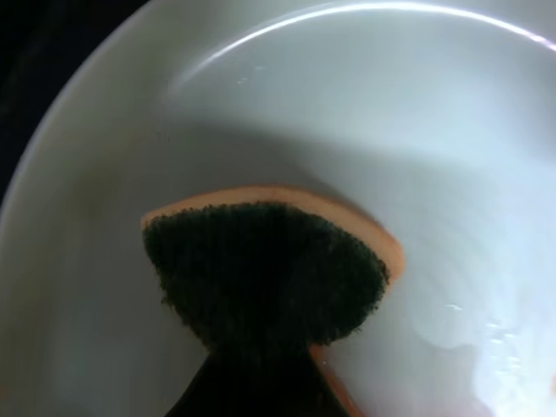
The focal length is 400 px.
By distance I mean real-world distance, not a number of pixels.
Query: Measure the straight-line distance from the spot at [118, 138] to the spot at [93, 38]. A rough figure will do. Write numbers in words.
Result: Three centimetres
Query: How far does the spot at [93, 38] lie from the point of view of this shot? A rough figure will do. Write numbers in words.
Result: Ten centimetres
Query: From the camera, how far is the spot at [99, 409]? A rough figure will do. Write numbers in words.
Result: Ten centimetres
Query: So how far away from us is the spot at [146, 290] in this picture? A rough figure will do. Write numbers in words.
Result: Ten centimetres
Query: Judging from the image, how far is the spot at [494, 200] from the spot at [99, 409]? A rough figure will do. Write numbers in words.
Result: Twelve centimetres
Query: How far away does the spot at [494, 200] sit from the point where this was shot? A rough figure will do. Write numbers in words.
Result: Eleven centimetres
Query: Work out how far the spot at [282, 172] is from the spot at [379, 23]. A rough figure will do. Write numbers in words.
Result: Five centimetres
